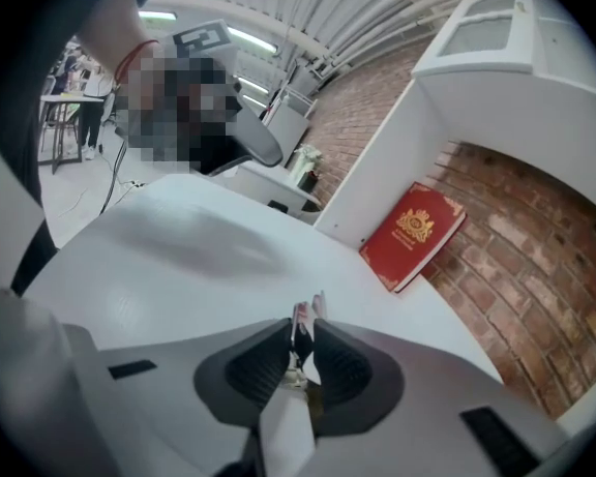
[INFO] the surface at (298, 180) depth (from camera): 1150 mm
[INFO] range the surface at (302, 267) to the surface at (298, 180): 1027 mm
[INFO] estimated 3D distance, the surface at (222, 197) to the surface at (167, 232): 170 mm
[INFO] distance the surface at (274, 208) to the surface at (206, 208): 660 mm
[INFO] viewer distance to the surface at (274, 208): 887 mm
[INFO] the surface at (421, 332) range from camera: 258 mm
[INFO] depth of the surface at (167, 232): 155 mm
[INFO] the surface at (302, 267) depth estimate: 249 mm
